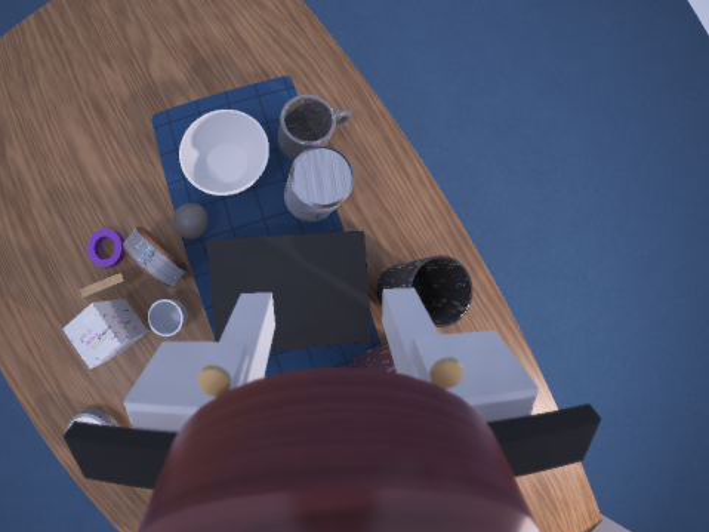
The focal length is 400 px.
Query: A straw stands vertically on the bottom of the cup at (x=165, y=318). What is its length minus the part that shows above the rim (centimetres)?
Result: 4.1
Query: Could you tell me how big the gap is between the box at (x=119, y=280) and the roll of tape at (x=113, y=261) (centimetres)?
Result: 1.8
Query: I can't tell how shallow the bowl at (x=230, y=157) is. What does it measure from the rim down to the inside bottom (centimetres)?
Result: 5.4
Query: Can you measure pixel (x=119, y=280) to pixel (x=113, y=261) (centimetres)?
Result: 4.5
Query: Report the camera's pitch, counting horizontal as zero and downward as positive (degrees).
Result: 76
